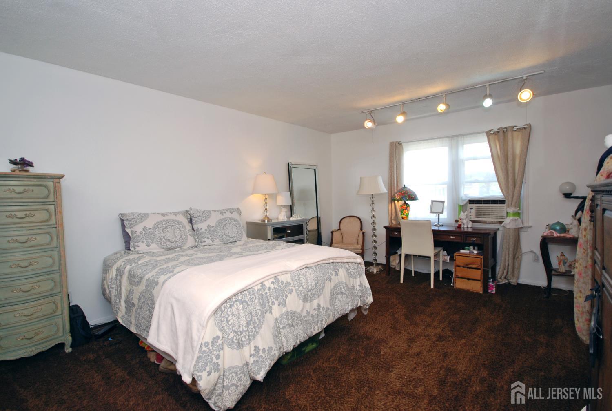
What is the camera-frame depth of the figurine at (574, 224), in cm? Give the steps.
Opposite edges: (579, 212), (577, 237)
True size across the line of sight ~ 28.8 cm
Apparent size = sqrt((579 - 577)**2 + (237 - 212)**2) = 25 px
Focal length ~ 260 px
Distance from the camera = focal length * true size / apparent size = 260 * 28.8 / 25 = 299.5 cm
